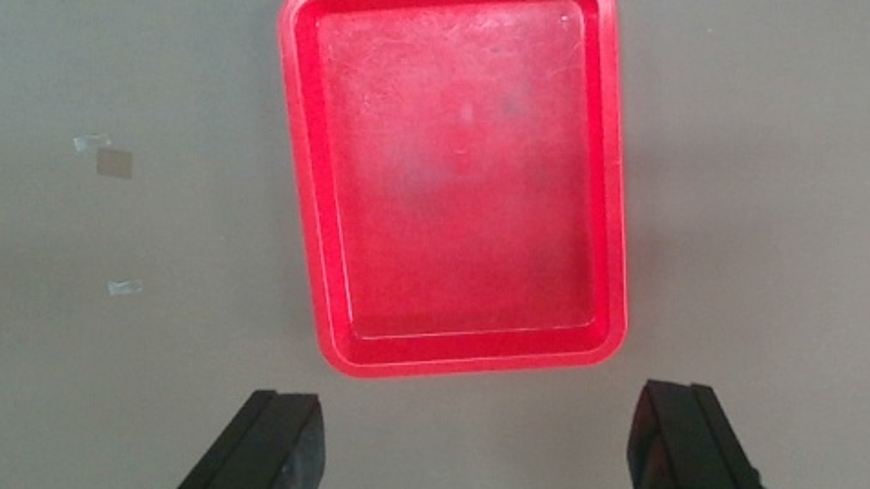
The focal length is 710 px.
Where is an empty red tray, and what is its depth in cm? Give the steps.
Pixel: (323, 285)
Edges: (298, 183), (622, 162)
Size in pixels = √((622 - 298)² + (183 - 162)²) = 325 px
True size ≈ 26.5 cm
Depth = focal length · true size / size in pixels = 710 · 26.5 / 325 = 57.9 cm
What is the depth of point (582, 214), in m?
0.61
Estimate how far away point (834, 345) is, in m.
0.64
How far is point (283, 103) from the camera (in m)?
0.59
